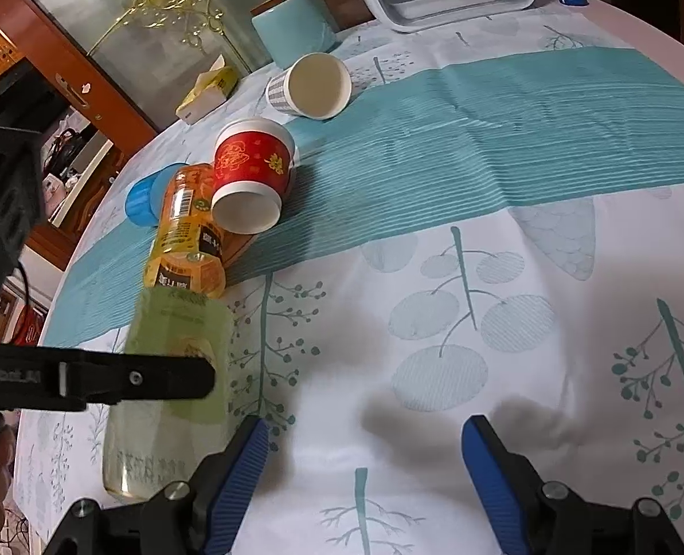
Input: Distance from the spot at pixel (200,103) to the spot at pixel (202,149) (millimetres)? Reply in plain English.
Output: distance from the spot at pixel (202,149) to the spot at pixel (200,103) is roughly 193 millimetres
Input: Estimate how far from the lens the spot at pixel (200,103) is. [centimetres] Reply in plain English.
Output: The camera sees the spot at pixel (200,103) at a depth of 58.5 centimetres.
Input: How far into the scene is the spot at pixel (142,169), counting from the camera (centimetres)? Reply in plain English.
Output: The spot at pixel (142,169) lies at roughly 63.5 centimetres from the camera.
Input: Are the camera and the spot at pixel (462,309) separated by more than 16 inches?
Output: no
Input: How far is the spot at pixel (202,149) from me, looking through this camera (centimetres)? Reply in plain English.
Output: In camera coordinates, the spot at pixel (202,149) has a depth of 47.8 centimetres.
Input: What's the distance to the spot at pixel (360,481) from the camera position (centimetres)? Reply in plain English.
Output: Along the camera's viewing axis, the spot at pixel (360,481) is 13.8 centimetres out.
